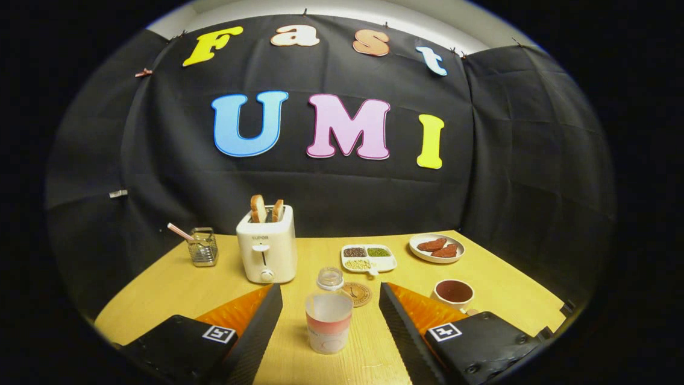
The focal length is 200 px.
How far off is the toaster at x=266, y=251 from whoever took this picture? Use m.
0.367
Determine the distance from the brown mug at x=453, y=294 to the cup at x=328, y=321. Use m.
0.258
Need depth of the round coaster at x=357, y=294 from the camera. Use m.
0.370
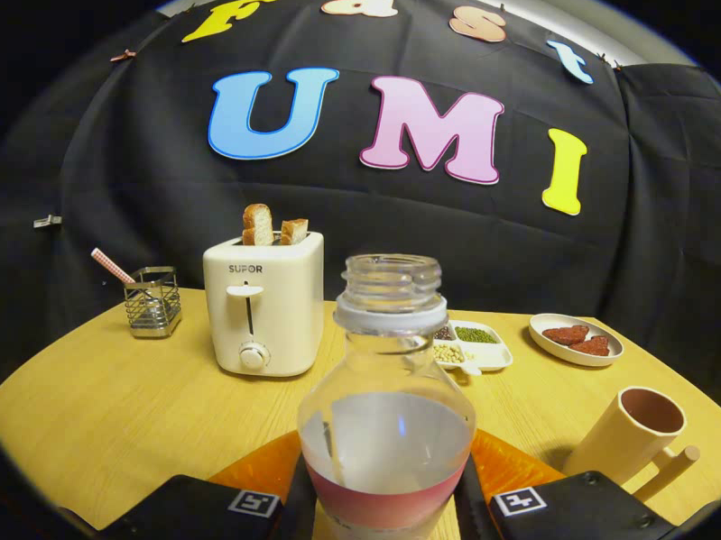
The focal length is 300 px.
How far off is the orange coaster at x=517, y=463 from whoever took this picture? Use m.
0.075
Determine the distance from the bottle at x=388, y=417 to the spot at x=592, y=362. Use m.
0.457
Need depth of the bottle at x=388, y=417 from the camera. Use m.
0.076
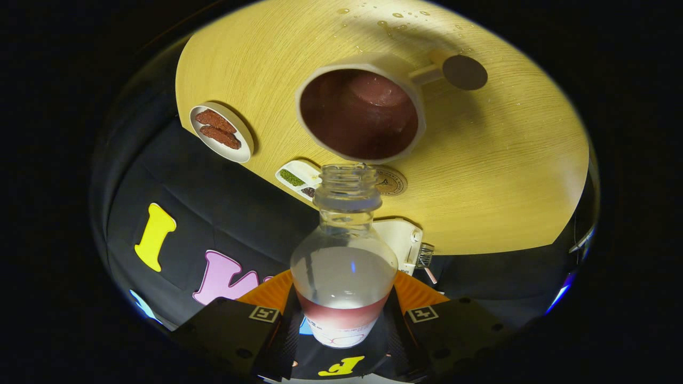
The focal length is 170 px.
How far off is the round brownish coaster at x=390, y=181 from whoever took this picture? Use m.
0.305
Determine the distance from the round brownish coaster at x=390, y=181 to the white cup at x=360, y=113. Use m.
0.175
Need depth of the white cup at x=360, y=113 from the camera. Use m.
0.156
